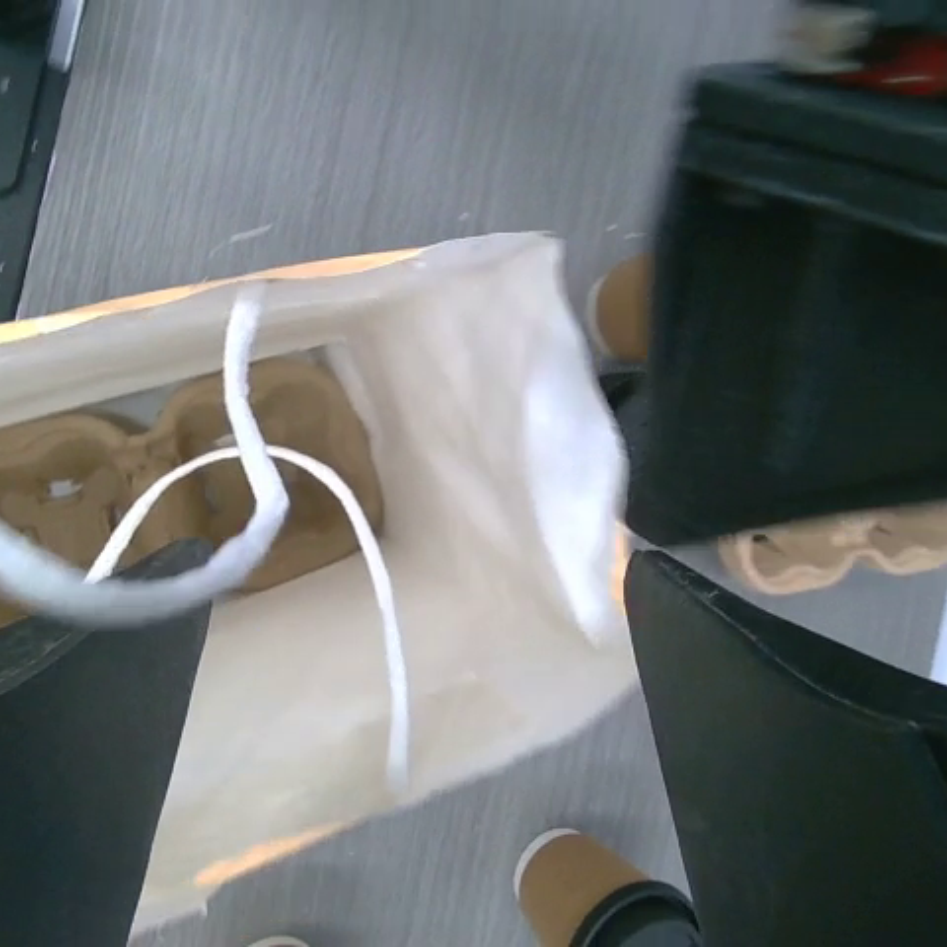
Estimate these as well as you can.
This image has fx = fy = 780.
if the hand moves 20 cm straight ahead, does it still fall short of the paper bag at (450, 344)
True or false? false
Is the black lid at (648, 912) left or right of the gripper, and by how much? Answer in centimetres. 12.0 cm right
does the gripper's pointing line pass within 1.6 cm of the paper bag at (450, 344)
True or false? false
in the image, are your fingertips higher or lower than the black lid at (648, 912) higher
